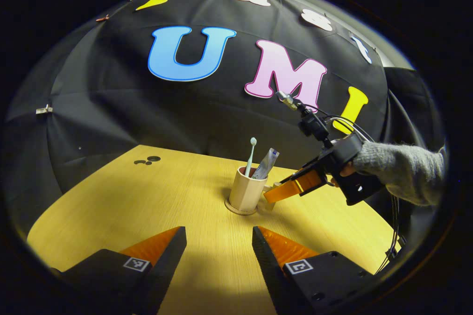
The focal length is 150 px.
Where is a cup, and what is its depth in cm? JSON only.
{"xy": [246, 189], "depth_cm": 33.1}
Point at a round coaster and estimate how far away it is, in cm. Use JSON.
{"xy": [238, 212], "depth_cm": 35.1}
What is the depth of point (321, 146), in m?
0.63
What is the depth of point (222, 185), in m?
0.47
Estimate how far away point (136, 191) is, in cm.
34.4
